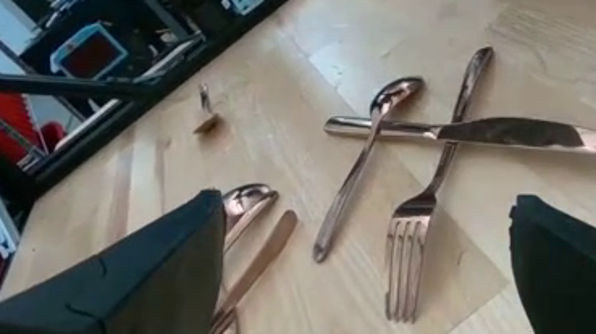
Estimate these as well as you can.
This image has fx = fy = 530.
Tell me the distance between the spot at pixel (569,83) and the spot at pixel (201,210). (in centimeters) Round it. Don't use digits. twenty-six centimetres
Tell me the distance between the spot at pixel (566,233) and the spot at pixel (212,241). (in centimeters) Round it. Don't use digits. six centimetres
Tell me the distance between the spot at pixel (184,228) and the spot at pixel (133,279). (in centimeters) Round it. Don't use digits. two centimetres
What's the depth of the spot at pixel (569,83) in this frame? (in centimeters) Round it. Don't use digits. twenty-eight centimetres
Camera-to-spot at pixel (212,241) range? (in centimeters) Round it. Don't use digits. ten centimetres
